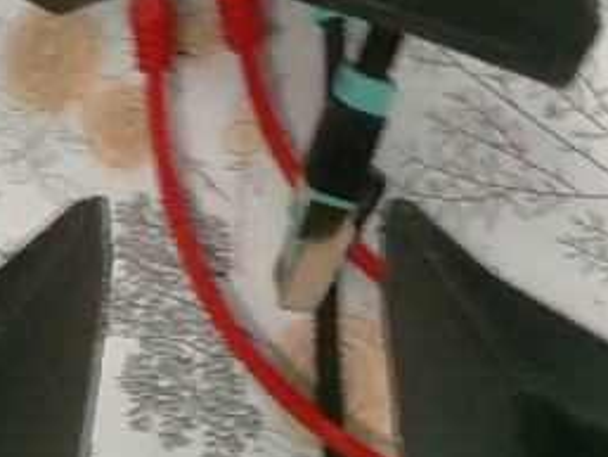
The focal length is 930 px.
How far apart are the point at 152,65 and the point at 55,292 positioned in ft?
0.612

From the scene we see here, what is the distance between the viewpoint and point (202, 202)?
29.1 cm

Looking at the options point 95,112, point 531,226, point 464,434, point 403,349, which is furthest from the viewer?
point 95,112

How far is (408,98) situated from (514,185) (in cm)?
3.9

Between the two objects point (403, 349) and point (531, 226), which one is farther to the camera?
point (531, 226)

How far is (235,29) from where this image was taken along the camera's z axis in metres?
0.275

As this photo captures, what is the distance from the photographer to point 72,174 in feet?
1.009

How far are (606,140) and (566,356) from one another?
0.176 meters

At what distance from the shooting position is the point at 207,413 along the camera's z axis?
0.286m

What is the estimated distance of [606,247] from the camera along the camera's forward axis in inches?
9.89

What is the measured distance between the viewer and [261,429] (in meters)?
0.279

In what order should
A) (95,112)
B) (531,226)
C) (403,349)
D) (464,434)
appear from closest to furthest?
(464,434), (403,349), (531,226), (95,112)

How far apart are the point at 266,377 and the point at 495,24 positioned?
0.152 meters

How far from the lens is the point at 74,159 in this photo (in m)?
0.308

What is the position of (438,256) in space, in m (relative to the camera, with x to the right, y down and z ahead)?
(0.017, 0.003, 0.118)

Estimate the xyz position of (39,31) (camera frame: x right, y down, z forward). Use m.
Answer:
(-0.093, -0.069, 0.316)

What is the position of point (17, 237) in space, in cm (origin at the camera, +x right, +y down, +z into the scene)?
(-9.7, 0.3, 31.3)

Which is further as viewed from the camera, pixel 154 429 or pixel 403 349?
pixel 154 429

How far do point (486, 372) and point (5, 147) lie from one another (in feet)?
0.866

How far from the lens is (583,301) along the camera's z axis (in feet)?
0.828

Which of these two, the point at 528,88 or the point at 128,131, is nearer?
the point at 528,88

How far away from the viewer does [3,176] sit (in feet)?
1.039

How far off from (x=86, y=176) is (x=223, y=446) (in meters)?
0.097
